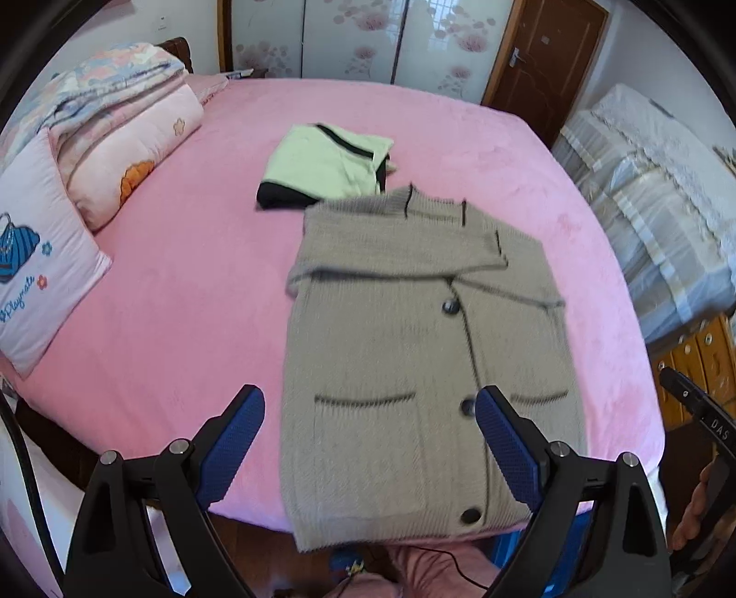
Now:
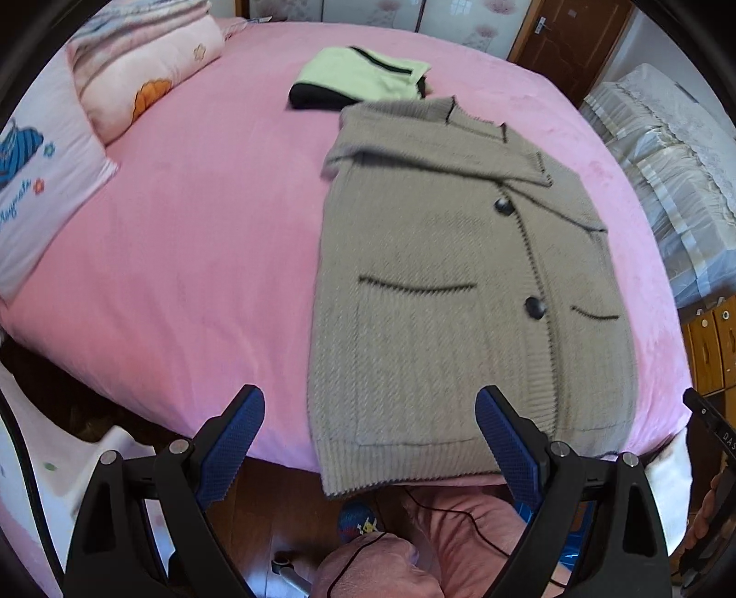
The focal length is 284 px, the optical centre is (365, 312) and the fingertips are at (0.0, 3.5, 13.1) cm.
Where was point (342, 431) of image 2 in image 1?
[307, 510]
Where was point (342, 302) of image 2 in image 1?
[302, 418]
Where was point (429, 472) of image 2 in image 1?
[377, 536]
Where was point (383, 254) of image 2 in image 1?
[335, 374]
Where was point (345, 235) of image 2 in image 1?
[304, 358]
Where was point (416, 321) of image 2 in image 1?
[360, 430]
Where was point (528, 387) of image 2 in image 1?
[459, 474]
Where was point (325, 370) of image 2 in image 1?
[291, 469]
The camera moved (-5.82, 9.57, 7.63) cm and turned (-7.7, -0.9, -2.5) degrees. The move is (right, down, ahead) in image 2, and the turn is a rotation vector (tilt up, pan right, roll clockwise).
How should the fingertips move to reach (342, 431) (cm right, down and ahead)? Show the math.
Match in image 1: (307, 510)
Lens distortion: too large to triangulate
Depth by eye ~ 24.7 cm
Right of the camera ~ -2.1 cm
Down from the camera ~ 11.0 cm
Offset = (right, down, depth) - fingertips = (-2.1, 11.0, 24.7) - (0.0, 3.5, 13.1) = (-2.1, 7.5, 11.6) cm
Between the fingers? no
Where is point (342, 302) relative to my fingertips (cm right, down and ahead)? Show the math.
Match in image 1: (302, 418)
Lens distortion: too large to triangulate
Depth by eye ~ 28.4 cm
Right of the camera = (x - centre x) * depth / focal length = (342 - 365) * 28.4 / 284 = -2.3 cm
Down from the camera = (y - centre y) * depth / focal length = (302 - 312) * 28.4 / 284 = -1.0 cm
Offset = (right, down, depth) - fingertips = (-2.3, -1.0, 28.4) - (0.0, 3.5, 13.1) = (-2.3, -4.5, 15.3) cm
Between the fingers? no
